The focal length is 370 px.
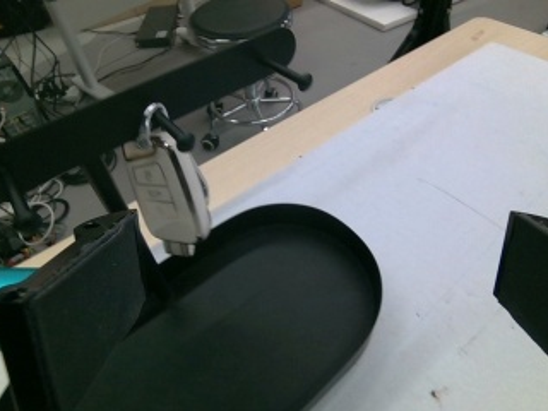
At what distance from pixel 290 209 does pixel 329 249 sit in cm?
5.0

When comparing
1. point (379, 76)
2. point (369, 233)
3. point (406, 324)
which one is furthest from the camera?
point (379, 76)

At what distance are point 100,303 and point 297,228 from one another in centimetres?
28.3

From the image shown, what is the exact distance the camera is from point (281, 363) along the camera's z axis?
274 millimetres

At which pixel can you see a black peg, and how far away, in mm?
(173, 132), 160 mm

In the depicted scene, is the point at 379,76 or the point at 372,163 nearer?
the point at 372,163

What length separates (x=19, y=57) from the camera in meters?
1.953

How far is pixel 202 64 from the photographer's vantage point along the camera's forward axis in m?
0.187

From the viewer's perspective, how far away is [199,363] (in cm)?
27.8

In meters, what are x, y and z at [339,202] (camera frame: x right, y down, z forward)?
(0.067, -0.003, 0.375)

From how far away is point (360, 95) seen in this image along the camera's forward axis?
0.528 metres

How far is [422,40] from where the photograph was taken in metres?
1.355

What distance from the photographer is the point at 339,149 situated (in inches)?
16.76

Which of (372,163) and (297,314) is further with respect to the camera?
(372,163)

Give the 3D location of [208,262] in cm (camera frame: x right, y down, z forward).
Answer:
(-5.8, 5.1, 33.2)

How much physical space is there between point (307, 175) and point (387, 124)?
13.2cm

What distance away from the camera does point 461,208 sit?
14.17 inches

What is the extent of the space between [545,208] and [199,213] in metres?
0.341
